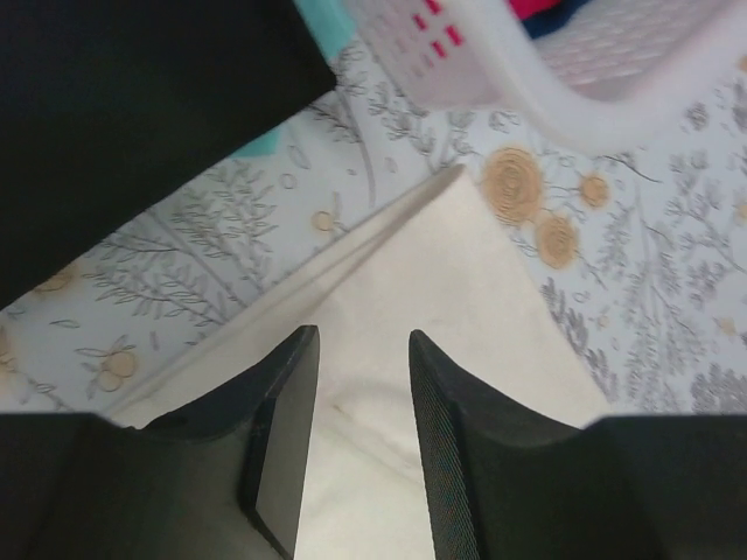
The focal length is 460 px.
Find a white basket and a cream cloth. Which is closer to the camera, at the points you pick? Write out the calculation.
White basket: at (600, 84), depth ≈ 13.5 cm
Cream cloth: at (432, 265), depth ≈ 21.8 cm
Compare the depths: 13.5 < 21.8
Closer: white basket
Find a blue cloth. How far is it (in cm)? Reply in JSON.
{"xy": [545, 22], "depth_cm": 20.1}
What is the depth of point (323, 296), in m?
0.200
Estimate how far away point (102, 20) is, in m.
0.147
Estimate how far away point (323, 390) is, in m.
0.200
